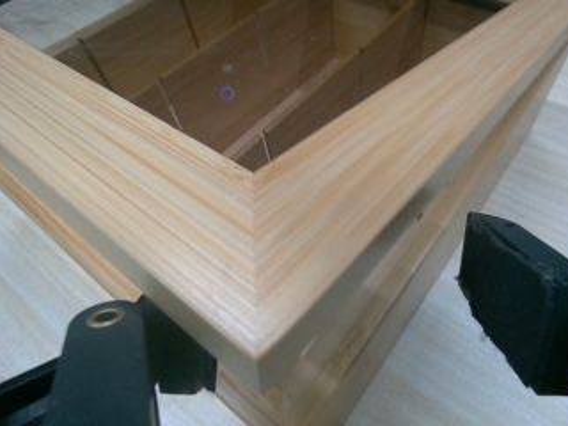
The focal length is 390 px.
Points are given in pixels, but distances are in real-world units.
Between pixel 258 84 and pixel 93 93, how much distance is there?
0.520ft

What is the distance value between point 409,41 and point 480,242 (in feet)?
0.562

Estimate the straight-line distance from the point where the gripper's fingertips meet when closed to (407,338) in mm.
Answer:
91

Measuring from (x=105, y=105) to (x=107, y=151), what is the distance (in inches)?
0.70

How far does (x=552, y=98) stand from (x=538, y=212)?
103mm

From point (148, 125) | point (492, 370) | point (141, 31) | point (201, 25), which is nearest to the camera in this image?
point (148, 125)

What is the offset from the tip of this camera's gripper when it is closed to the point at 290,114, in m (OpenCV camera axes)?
(-0.016, -0.049, 0.054)

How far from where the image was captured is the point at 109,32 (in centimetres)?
22.8

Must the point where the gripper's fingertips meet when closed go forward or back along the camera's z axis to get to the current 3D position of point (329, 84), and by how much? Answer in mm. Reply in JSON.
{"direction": "forward", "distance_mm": 66}

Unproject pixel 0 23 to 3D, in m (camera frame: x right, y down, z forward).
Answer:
(-0.284, -0.191, 0.414)

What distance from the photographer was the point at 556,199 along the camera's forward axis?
20.5 centimetres

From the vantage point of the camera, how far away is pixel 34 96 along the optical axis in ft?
0.323

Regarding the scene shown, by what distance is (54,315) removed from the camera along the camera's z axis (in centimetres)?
21.2

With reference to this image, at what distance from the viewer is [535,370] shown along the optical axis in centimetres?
6.8

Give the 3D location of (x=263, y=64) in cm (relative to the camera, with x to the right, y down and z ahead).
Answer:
(-1.2, -9.2, 24.1)

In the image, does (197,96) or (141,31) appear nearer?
(197,96)

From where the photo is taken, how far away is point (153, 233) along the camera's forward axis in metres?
0.067

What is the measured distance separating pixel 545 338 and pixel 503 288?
0.043 ft

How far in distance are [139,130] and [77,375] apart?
0.051 m

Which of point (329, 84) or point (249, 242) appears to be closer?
point (249, 242)

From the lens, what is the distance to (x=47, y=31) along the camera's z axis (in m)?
0.392

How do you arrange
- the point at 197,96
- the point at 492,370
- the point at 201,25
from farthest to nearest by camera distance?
the point at 201,25 > the point at 197,96 > the point at 492,370

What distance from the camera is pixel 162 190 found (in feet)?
0.242

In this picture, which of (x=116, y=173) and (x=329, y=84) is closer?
(x=116, y=173)

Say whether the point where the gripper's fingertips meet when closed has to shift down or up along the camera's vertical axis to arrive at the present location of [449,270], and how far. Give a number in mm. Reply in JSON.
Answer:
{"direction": "down", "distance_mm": 23}

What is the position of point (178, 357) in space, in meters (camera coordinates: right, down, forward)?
(-0.019, 0.026, 0.072)

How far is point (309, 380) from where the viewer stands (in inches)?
3.57
